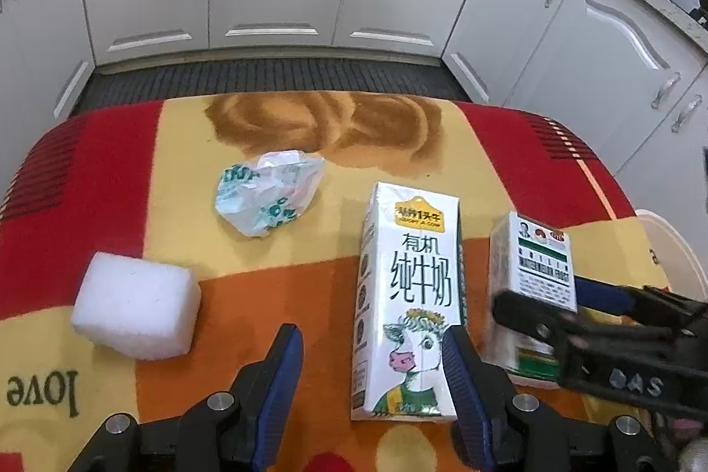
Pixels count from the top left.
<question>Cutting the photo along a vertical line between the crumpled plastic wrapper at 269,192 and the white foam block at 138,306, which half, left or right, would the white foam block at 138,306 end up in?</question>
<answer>left</answer>
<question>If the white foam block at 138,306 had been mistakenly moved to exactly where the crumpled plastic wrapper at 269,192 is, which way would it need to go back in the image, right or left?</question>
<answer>left</answer>
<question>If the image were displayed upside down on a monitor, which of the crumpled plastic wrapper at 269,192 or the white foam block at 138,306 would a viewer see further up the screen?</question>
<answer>the white foam block</answer>
